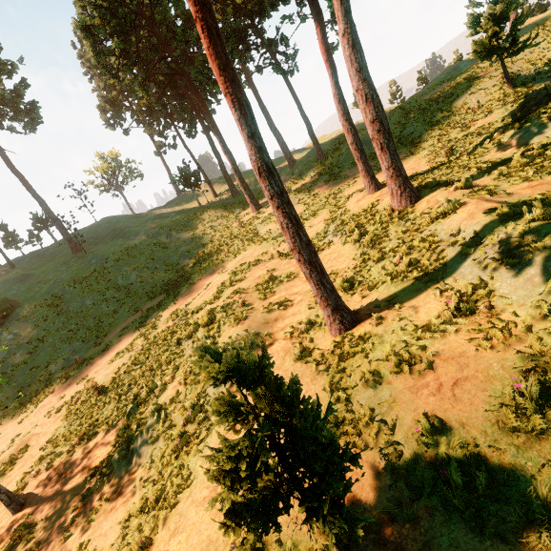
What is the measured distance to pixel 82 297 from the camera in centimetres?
2982

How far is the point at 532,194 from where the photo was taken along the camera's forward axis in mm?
8219

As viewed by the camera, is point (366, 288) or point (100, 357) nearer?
point (366, 288)

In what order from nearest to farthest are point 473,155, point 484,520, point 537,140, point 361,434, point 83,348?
1. point 484,520
2. point 361,434
3. point 537,140
4. point 473,155
5. point 83,348

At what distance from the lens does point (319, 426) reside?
11.1 ft

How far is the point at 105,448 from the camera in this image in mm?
11762

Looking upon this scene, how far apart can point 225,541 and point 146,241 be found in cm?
3449

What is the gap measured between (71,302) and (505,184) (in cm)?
3423

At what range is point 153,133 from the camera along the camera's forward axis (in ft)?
140

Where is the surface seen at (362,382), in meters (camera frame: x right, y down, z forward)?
(1.82, 2.22, 6.34)

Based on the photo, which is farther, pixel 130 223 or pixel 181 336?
pixel 130 223

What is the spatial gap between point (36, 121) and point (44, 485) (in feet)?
146

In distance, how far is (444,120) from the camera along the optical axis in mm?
20349

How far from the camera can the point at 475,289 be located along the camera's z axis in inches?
263

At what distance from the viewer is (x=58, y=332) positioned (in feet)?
89.9

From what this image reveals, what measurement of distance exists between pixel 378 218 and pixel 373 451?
9.69 m

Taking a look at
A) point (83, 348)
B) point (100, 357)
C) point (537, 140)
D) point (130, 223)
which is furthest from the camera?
point (130, 223)

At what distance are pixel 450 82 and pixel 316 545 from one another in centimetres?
3322

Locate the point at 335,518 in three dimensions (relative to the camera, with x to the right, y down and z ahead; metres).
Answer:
(0.62, 2.48, 3.16)

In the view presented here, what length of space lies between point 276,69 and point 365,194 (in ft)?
62.2

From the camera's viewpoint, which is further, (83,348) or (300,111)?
(300,111)

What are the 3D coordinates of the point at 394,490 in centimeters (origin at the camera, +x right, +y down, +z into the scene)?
(180, 324, 463)

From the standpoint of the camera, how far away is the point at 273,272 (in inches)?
584
